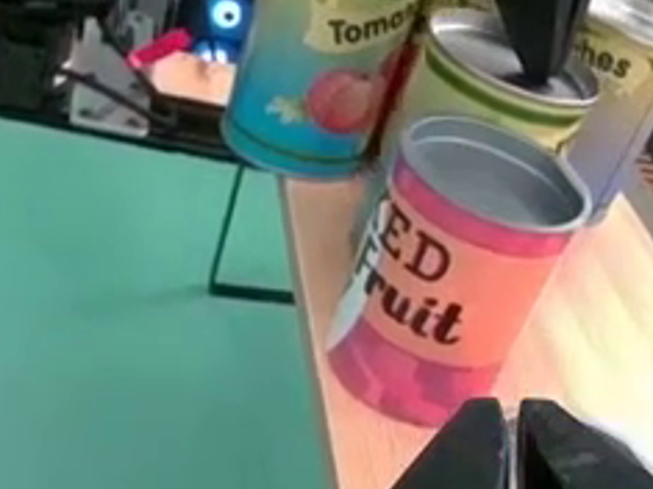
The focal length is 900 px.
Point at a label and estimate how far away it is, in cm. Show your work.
Position in the image: (443, 295)
Edge pixels: (357, 256), (525, 323)
Size in the image = √((525 − 357)² + (323 − 256)²) = 181 px
Real size ≈ 5.5 cm
Depth = focal length × real size ÷ size in the image = 900 × 5.5 ÷ 181 = 27.3 cm
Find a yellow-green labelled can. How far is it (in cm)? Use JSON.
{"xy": [634, 40], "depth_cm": 39.8}
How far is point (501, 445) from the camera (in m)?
0.091
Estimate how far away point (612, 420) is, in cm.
34.2
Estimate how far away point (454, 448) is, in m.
0.090
